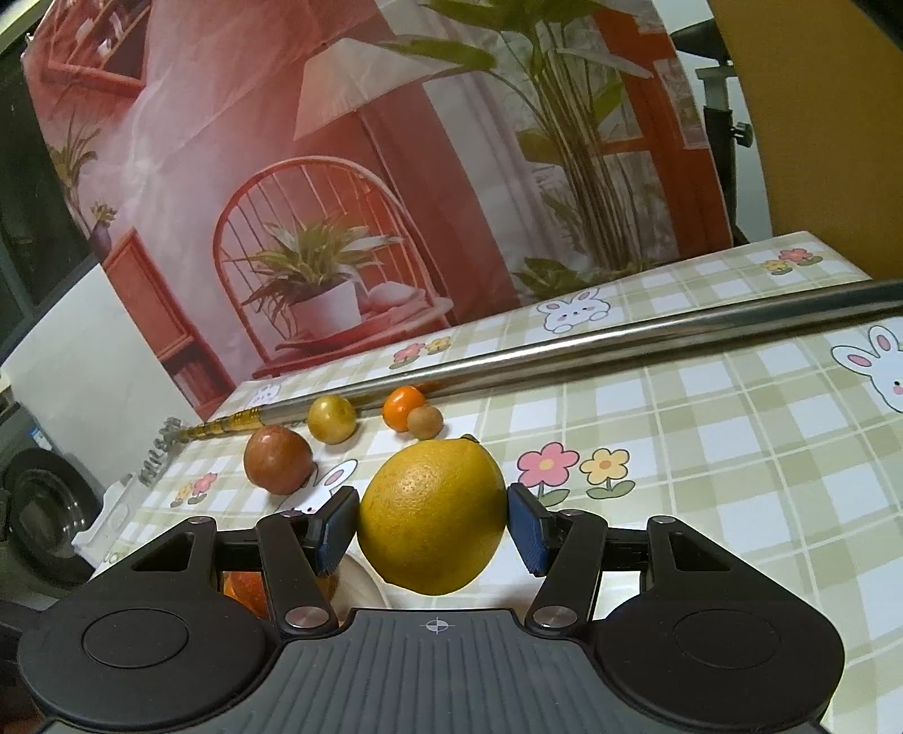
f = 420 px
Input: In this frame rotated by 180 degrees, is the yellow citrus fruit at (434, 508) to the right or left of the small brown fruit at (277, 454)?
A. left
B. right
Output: A.
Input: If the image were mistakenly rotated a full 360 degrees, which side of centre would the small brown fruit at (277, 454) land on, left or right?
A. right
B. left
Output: B.
